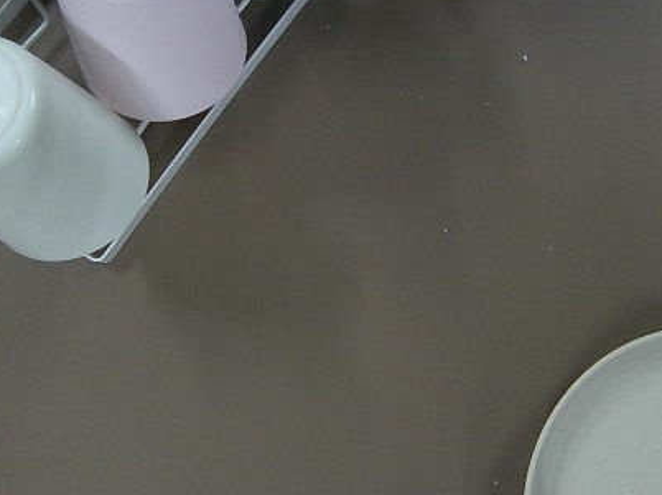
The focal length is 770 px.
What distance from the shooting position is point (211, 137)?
0.438m

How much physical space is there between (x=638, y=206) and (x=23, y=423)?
36.0 centimetres

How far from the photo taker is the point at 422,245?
429 mm

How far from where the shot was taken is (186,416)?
426 millimetres

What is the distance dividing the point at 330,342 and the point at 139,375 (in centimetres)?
10.5

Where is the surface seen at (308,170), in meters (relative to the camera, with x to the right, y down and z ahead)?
(-0.012, -0.044, 0.434)

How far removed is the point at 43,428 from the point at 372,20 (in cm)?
29.1

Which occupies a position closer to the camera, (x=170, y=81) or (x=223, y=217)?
(x=170, y=81)

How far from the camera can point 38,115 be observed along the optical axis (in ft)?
0.914

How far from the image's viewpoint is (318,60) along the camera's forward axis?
17.28 inches

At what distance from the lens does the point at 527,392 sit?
1.383ft

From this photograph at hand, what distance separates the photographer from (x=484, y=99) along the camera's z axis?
43.3cm

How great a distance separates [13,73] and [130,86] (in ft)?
0.196

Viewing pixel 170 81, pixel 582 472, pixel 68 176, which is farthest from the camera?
pixel 582 472

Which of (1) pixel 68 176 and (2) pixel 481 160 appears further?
(2) pixel 481 160

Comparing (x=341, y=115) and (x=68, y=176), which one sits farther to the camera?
(x=341, y=115)

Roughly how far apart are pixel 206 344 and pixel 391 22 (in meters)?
0.211

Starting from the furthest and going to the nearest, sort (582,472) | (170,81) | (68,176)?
(582,472) > (170,81) > (68,176)

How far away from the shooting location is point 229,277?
43.1 centimetres

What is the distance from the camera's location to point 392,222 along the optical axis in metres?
0.430

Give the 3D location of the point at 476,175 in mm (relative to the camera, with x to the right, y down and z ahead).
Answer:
(83, -41, 430)

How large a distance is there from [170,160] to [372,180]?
0.115 metres

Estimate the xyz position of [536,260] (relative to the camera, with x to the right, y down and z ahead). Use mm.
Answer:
(116, 7, 426)
